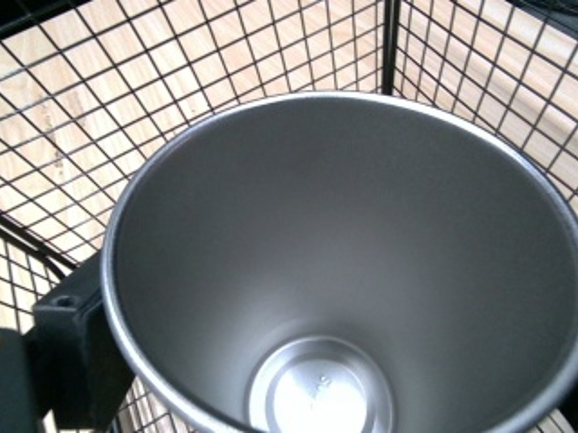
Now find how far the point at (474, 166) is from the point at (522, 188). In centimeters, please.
1.0 centimeters
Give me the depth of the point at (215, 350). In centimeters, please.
9.8 centimeters
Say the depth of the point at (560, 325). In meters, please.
0.066 meters
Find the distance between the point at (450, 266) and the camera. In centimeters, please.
9.3 centimeters
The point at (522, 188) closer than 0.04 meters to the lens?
no
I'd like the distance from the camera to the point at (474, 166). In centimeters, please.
8.2 centimeters
